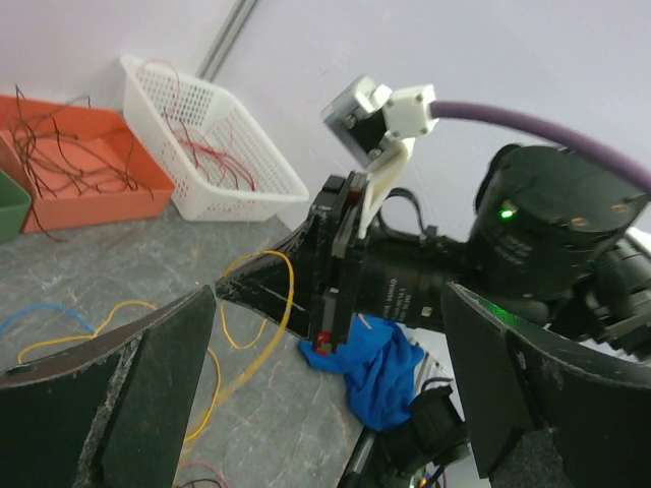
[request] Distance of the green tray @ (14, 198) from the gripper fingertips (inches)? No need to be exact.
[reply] About 17 inches
